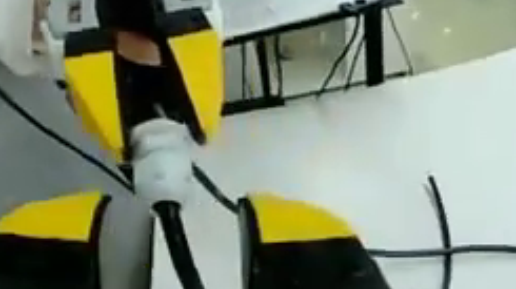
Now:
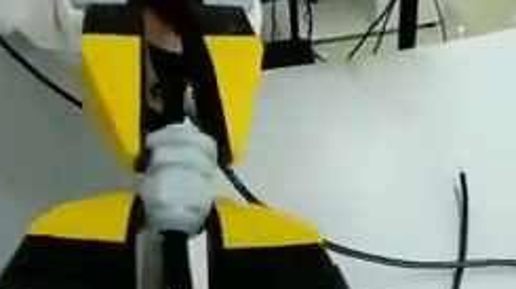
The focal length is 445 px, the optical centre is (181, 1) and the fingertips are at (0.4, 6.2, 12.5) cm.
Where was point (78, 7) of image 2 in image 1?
[58, 37]
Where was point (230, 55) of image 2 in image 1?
[192, 52]
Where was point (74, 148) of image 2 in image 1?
[48, 177]
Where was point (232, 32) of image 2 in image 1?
[193, 30]
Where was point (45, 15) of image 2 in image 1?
[23, 36]
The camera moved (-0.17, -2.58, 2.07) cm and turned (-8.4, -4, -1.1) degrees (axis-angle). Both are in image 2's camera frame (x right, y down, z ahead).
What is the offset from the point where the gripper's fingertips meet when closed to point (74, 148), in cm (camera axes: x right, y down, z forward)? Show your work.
In image 1: (48, 177)
Lens distortion: too large to triangulate
Estimated depth ≈ 35.3 cm
Right of the camera ≈ -9.0 cm
Down from the camera ≈ 12.4 cm
Offset = (right, down, depth) - fingertips = (-9.0, 12.4, 35.3) - (0.4, 6.2, 12.5) = (-9.4, 6.2, 22.8) cm
Between the fingers? no
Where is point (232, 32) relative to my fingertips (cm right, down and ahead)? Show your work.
In image 1: (193, 30)
Lens distortion: small
Corrected for the turn = (193, 30) rotated by (8.4, 4, 1.1) degrees = (224, -35)
Disparity in y = -35 - 32 = -67 px
Pixels from centre = -35 - 1 = -36 px
Depth = (focal length * move down - pixels from centre * move ahead) / disparity = (445 * (-2.58) - (-36) * 2.07) / (-67) = (-1148.1 - (-74.52)) / (-67) = -1073.58 / (-67) = 16.0 cm
Right of the camera = (x - centre x) * depth / focal length = (232 - 181) * 16.0 / 445 = 1.8 cm
Down from the camera = (y - centre y) * depth / focal length = (32 - 1) * 16.0 / 445 = 1.1 cm
Offset = (right, down, depth) - fingertips = (1.8, 1.1, 16.0) - (0.4, 6.2, 12.5) = (1.4, -5.1, 3.5) cm
Between the fingers? no
